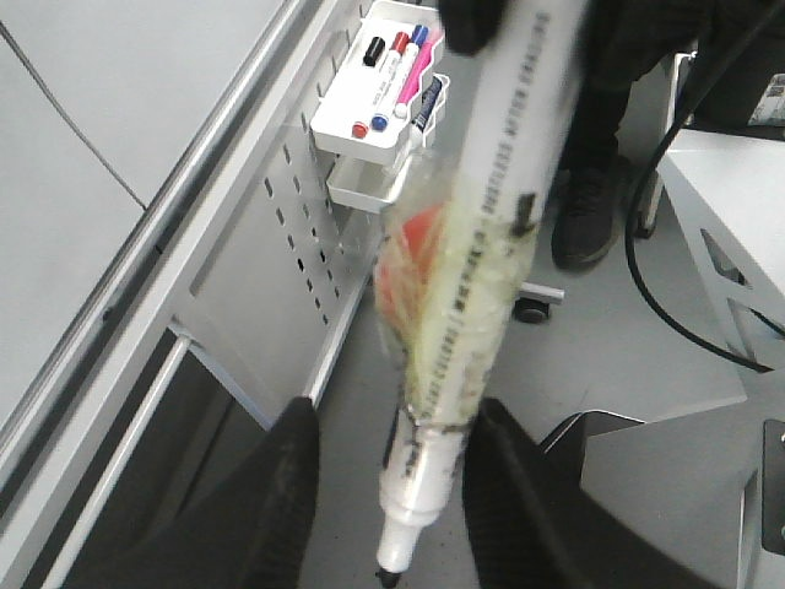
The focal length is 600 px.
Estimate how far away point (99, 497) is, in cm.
38.7
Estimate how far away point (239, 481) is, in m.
0.08
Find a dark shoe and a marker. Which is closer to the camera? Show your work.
Dark shoe: pixel (582, 239), depth ≈ 118.5 cm
Marker: pixel (380, 122), depth ≈ 58.8 cm
Comparison: 58.8 < 118.5
Closer to the camera: marker
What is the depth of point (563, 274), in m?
1.25
